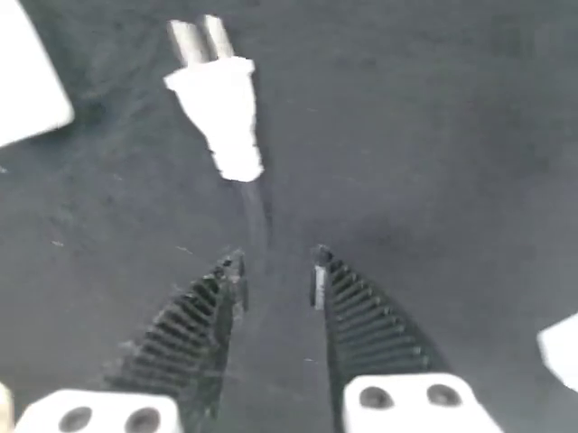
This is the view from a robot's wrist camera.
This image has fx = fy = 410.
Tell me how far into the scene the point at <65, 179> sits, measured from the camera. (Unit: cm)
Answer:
The point at <65, 179> sits about 15.1 cm away.
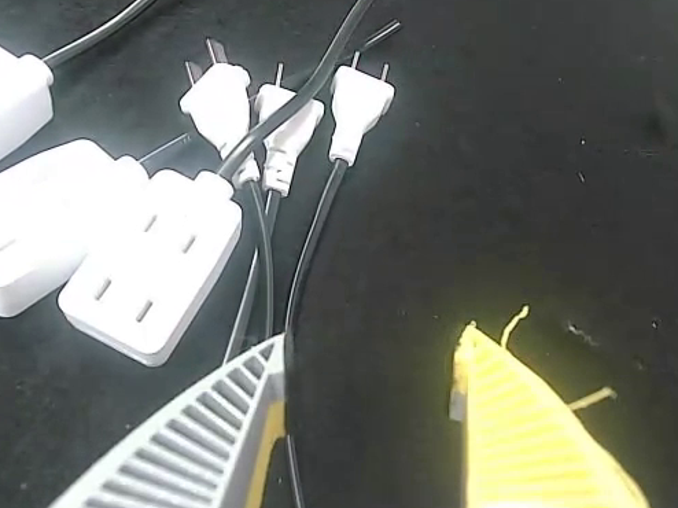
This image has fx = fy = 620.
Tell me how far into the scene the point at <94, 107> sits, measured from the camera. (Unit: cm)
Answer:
The point at <94, 107> sits about 20.9 cm away.
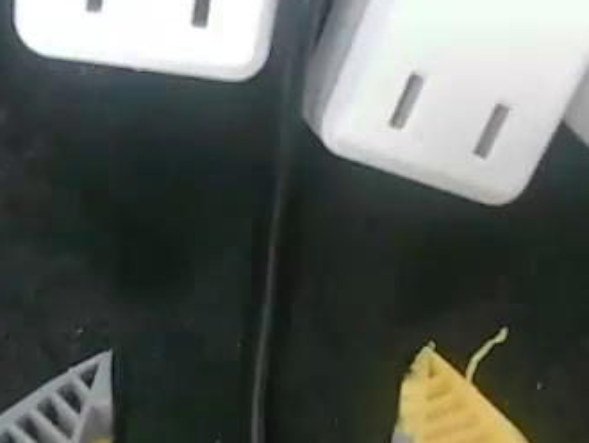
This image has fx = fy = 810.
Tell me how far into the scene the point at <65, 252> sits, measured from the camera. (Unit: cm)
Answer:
The point at <65, 252> sits about 12.6 cm away.
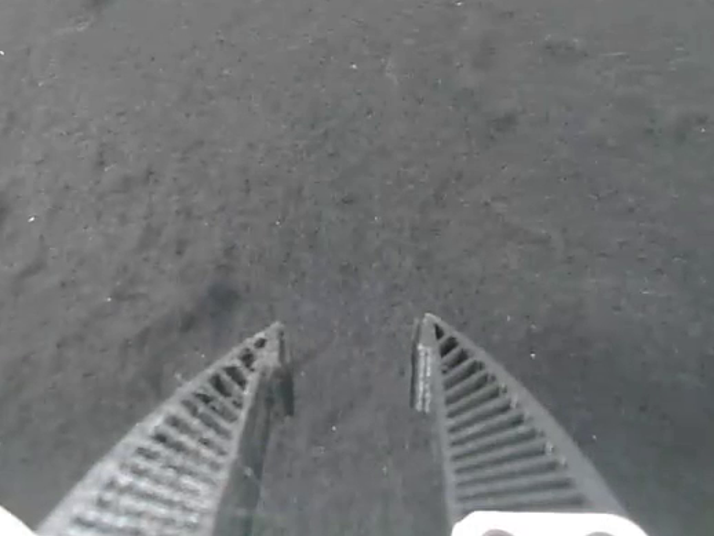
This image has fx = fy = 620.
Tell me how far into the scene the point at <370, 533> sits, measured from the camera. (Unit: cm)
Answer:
The point at <370, 533> sits about 16.1 cm away.
